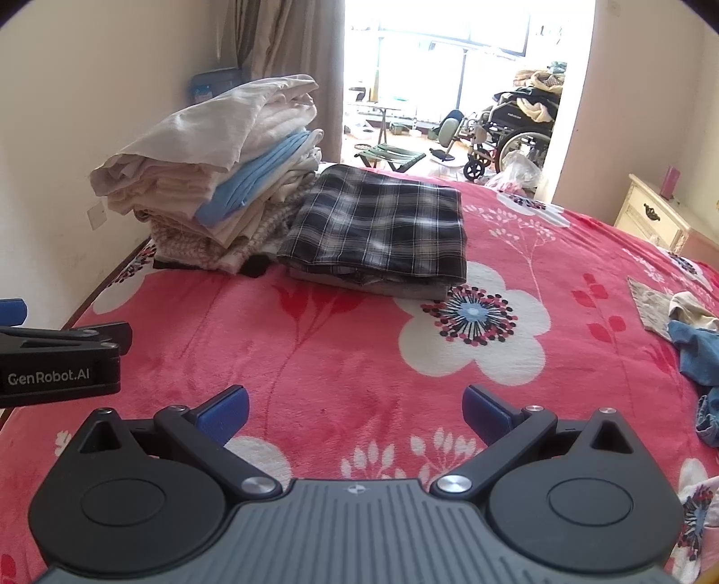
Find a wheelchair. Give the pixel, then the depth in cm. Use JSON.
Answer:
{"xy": [516, 130], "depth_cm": 167.4}

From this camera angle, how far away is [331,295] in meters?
0.442

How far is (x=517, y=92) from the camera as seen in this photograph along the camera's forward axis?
1.521 m

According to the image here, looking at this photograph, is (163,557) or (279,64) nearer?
(163,557)

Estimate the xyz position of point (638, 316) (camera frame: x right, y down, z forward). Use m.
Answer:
(0.523, 0.014, 0.463)

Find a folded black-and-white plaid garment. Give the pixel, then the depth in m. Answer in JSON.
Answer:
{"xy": [382, 228], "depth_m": 0.464}

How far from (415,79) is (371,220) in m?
2.857

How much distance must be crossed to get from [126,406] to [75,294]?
100.8 centimetres

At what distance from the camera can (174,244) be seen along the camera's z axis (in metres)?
0.446

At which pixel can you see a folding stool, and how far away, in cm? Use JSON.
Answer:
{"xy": [390, 157], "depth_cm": 151.2}

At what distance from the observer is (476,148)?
195.4cm

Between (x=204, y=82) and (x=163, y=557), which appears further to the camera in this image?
(x=204, y=82)

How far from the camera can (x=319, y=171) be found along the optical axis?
2.005 feet

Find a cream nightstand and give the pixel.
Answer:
(656,215)

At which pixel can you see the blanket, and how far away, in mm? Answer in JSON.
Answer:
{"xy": [315, 341], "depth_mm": 381}

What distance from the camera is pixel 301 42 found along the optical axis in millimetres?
1176

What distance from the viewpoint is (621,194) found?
4.178 ft

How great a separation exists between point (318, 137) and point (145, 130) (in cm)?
107.3

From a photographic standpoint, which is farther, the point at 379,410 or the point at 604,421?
the point at 379,410

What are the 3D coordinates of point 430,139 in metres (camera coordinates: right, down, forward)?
(0.628, -1.439, 2.578)

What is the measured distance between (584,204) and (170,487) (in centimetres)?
192.5

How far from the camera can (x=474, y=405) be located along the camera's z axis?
0.402 feet
